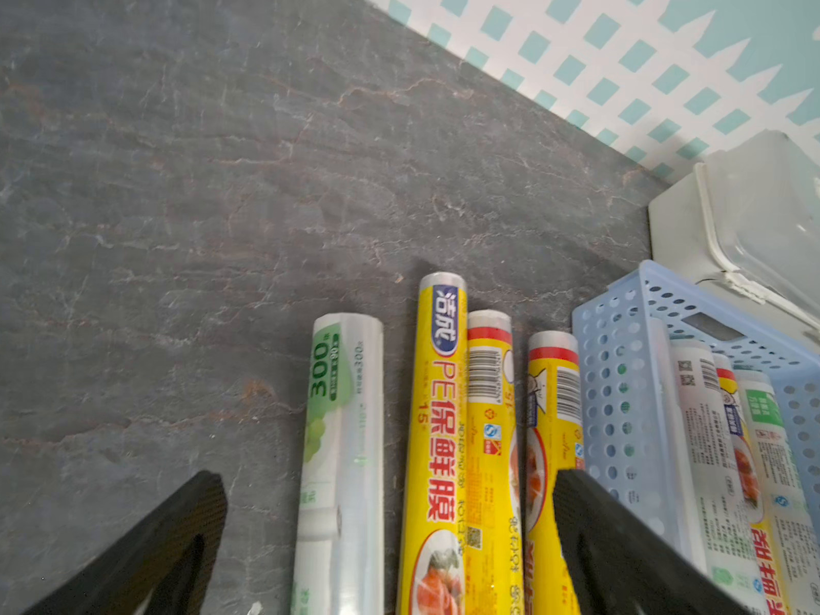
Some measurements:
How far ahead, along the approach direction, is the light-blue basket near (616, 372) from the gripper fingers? 16.3 cm
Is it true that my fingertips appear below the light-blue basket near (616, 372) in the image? yes
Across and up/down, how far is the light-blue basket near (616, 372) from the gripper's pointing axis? 19.1 cm to the right; 8.8 cm down
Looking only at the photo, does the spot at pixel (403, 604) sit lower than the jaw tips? yes
